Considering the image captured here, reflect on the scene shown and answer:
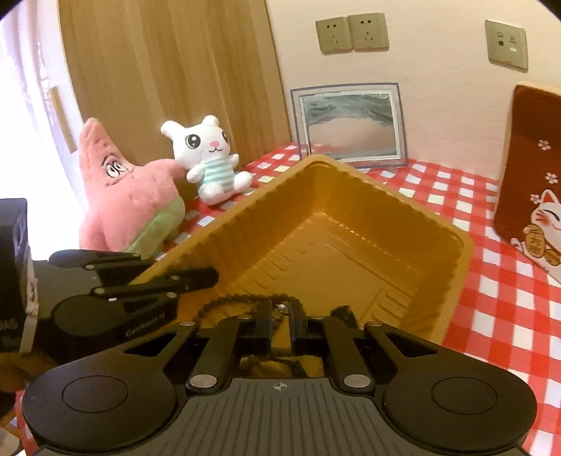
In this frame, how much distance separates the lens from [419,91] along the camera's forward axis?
418 millimetres

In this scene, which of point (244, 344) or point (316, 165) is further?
point (316, 165)

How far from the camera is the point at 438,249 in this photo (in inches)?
9.65

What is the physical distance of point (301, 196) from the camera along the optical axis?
29.9 centimetres

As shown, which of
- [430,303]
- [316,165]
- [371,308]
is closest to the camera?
[430,303]

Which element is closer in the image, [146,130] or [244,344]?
[244,344]

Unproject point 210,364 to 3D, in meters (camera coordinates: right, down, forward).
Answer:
(-0.018, 0.033, 0.063)

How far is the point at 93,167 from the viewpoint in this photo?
31.6 centimetres

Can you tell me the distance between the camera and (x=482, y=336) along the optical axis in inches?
7.53

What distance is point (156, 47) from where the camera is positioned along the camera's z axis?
1.158 ft

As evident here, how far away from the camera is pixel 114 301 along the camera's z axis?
5.39 inches

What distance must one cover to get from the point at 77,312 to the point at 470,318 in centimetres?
33.2

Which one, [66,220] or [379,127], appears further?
[66,220]

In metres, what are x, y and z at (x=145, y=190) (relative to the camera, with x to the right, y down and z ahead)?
(-0.195, -0.076, 0.339)

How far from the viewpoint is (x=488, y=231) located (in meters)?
0.297

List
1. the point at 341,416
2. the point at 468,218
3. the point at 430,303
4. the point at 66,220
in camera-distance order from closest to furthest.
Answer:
the point at 341,416
the point at 430,303
the point at 468,218
the point at 66,220

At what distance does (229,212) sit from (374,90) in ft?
1.326

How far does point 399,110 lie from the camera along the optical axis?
433mm

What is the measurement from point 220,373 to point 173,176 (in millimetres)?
436

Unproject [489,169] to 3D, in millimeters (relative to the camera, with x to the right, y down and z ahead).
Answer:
(437, -153, 398)

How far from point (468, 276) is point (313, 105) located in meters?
0.405

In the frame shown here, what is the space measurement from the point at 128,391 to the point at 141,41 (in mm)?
542

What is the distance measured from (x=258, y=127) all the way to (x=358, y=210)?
0.437 m
